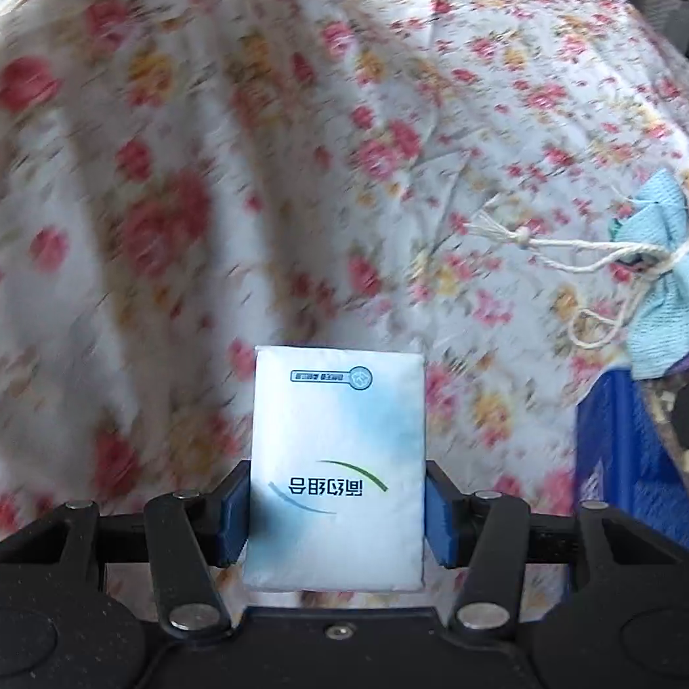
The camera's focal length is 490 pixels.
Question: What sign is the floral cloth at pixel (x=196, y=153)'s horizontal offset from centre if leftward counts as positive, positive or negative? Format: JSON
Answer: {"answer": "positive"}

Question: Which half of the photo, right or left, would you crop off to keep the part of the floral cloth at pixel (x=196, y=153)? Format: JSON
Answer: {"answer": "right"}

